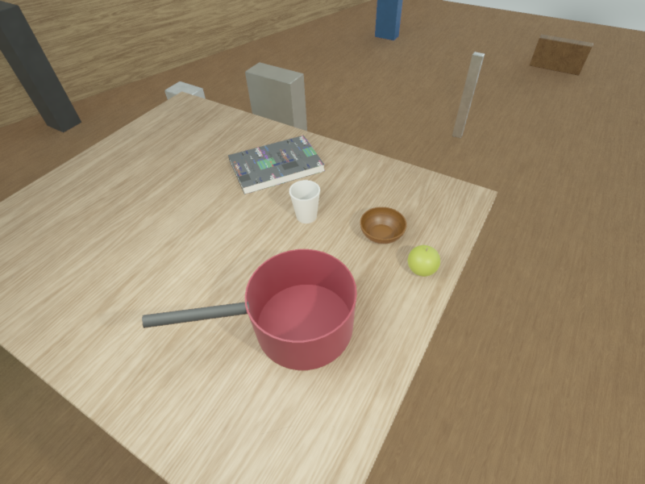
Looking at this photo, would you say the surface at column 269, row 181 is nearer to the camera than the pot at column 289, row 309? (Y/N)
N
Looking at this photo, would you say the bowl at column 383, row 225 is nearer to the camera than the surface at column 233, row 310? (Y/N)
N
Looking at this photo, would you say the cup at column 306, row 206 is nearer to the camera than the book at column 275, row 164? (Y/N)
Y
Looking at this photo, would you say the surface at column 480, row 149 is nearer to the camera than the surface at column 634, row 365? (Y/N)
N
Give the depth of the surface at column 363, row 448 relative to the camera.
63.6 cm
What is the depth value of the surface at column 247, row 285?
71.5 cm
